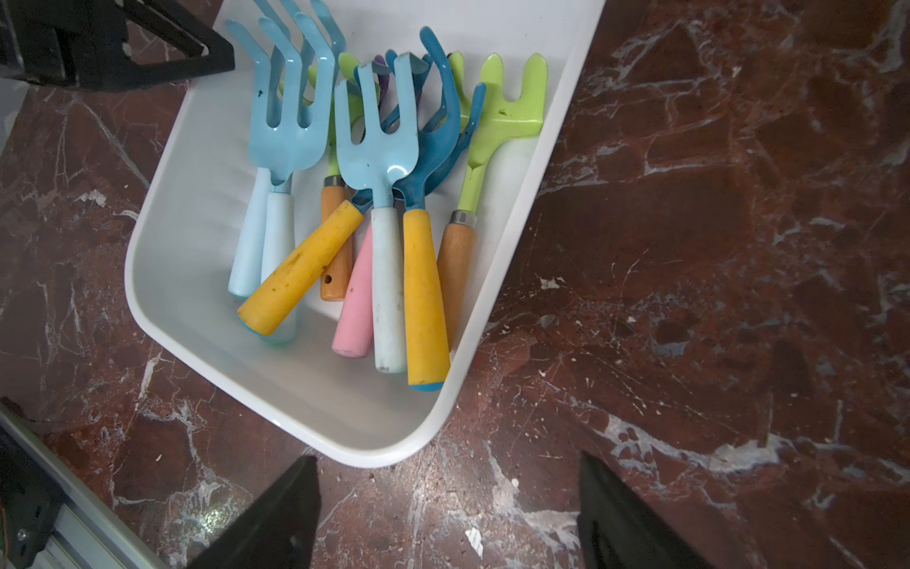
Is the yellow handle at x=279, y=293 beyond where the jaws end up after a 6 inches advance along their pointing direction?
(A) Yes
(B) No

(B) No

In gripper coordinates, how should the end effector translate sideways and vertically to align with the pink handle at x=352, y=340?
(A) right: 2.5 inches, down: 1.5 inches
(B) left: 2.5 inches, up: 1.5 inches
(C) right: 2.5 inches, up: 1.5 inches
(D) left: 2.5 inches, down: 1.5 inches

(D) left: 2.5 inches, down: 1.5 inches

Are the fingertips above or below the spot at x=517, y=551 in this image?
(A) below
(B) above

(B) above

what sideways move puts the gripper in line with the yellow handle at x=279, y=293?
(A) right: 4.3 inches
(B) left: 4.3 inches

(B) left: 4.3 inches

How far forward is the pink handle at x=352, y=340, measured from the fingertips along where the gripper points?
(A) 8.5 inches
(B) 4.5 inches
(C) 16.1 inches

(B) 4.5 inches

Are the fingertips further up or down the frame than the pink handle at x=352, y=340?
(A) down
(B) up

(A) down

